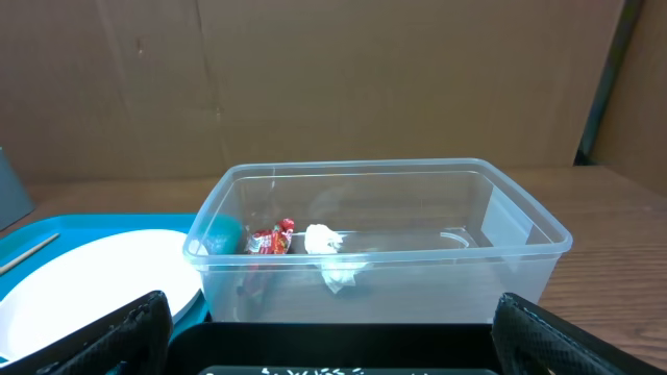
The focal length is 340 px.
The z-distance from the camera to pixel (469, 169) is forty-one centimetres.
The actual distance between pixel (440, 156) and pixel (263, 333) is close to forty-eight centimetres.
Pixel (458, 290) has a depth from the camera of twenty-eight centimetres.
The estimated depth of pixel (571, 343) from the camera is seven centimetres.
Judging by eye, pixel (263, 333) is twenty-six centimetres from the camera.
Depth comparison of pixel (164, 325) and pixel (440, 156): the farther is pixel (440, 156).
From where the picture was taken, pixel (445, 81) is about fifty-six centimetres away.
